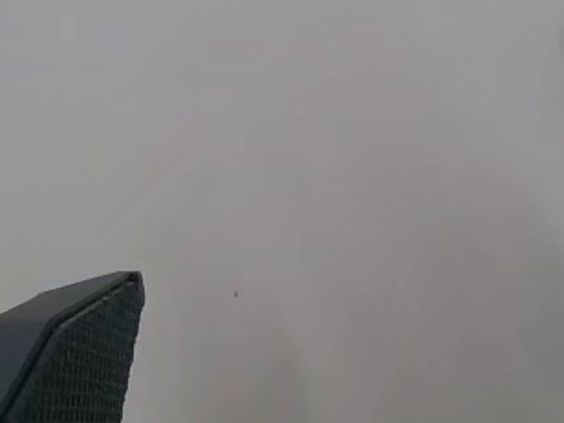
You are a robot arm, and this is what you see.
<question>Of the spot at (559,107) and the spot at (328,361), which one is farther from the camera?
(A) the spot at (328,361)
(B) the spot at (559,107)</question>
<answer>B</answer>
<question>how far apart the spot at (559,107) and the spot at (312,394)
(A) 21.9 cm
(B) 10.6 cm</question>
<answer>B</answer>
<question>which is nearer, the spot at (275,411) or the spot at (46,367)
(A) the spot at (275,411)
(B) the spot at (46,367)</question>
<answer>B</answer>
